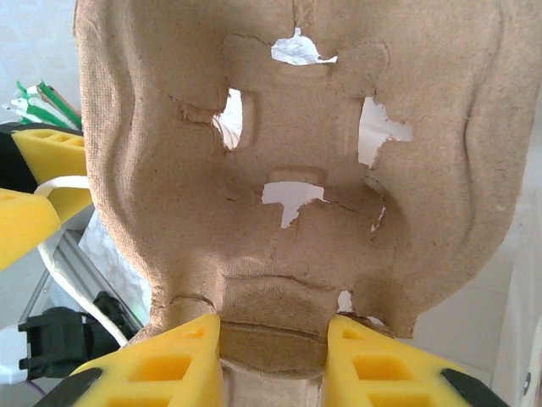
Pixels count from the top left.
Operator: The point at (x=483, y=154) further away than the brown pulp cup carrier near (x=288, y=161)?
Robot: nope
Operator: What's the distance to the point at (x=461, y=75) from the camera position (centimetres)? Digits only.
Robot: 7.0
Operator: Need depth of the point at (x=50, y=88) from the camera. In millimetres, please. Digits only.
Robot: 448
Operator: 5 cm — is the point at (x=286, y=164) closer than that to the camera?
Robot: nope
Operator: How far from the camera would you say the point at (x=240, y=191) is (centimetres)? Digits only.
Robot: 10.5
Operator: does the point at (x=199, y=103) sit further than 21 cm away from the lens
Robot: nope
